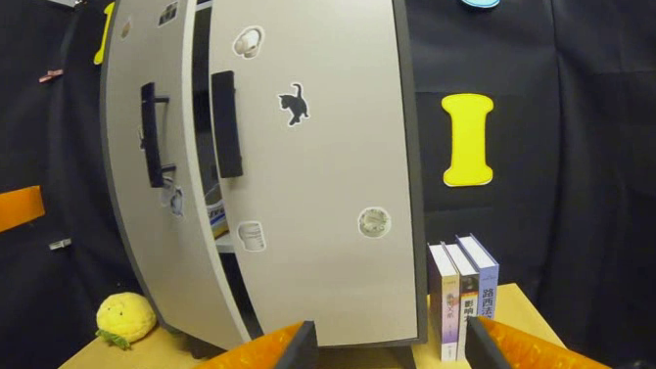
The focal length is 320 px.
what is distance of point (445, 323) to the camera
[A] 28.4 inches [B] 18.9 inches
B
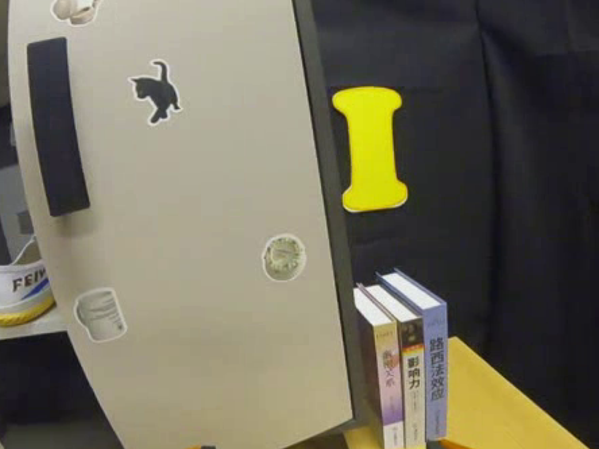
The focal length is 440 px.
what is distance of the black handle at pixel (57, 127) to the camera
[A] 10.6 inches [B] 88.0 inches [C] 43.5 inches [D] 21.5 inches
A
